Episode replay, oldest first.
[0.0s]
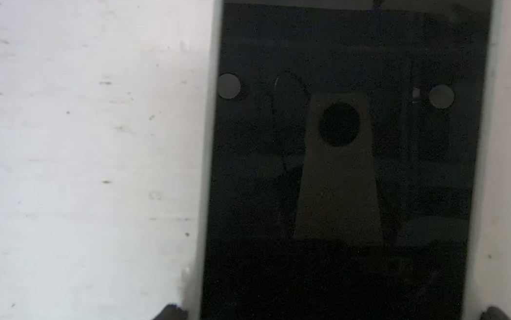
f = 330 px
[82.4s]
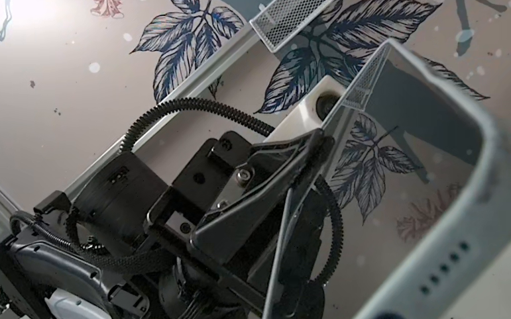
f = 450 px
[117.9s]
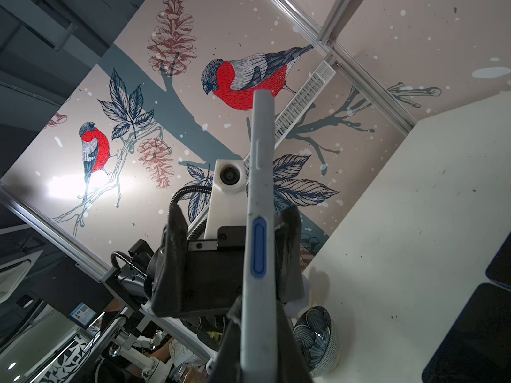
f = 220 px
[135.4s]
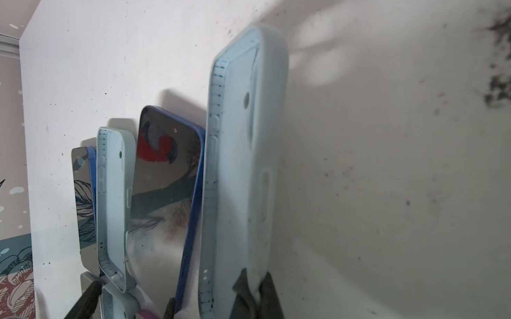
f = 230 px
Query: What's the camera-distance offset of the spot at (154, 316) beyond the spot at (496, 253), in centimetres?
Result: That's about 14 cm.
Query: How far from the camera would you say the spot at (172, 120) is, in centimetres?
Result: The camera is 16 cm from the spot at (172, 120).
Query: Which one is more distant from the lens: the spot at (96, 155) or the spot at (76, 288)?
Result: The spot at (76, 288).
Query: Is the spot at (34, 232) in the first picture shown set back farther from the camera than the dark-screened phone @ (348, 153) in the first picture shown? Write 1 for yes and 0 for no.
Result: 1
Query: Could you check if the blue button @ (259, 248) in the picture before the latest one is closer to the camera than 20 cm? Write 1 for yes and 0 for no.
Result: 1
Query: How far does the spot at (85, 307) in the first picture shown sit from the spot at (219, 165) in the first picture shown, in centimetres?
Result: Around 6 cm, point to point.
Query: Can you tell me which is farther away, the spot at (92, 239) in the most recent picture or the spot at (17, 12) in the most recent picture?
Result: That would be the spot at (17, 12) in the most recent picture.
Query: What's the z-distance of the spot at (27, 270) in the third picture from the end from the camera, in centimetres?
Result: Depth: 47 cm.
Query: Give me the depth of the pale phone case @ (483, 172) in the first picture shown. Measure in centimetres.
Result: Close to 8 cm.
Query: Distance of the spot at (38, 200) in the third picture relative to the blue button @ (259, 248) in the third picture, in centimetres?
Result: I'd say 96 cm.
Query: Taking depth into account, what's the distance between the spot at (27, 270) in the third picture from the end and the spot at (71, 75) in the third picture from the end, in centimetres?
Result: roughly 35 cm
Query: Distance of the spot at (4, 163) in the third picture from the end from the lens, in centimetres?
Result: Around 77 cm.
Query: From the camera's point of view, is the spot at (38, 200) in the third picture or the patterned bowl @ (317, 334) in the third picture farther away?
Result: The spot at (38, 200) in the third picture, by depth.
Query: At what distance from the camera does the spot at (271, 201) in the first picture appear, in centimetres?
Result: Maybe 9 cm.
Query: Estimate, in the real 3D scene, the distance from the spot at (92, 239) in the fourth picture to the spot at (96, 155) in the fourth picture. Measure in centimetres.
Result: ~11 cm
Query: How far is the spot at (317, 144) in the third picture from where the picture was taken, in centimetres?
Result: That's 76 cm.
